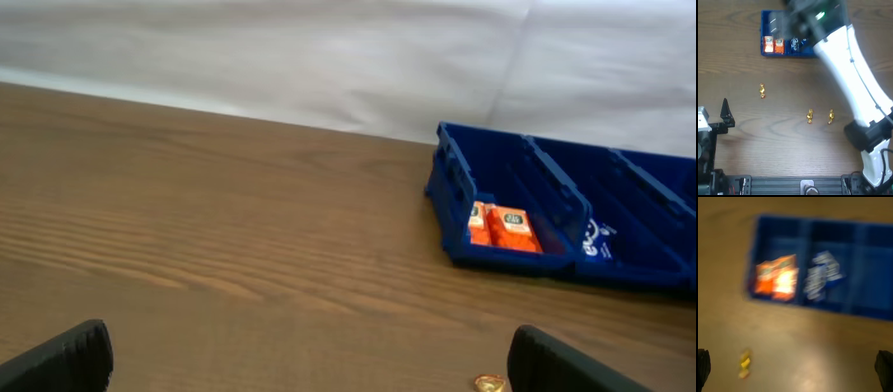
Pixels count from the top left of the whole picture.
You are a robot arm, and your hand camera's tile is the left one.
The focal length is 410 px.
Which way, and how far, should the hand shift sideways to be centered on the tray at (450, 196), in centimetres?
right: 12.3 centimetres
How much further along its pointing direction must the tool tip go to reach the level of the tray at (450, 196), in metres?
about 0.288 metres
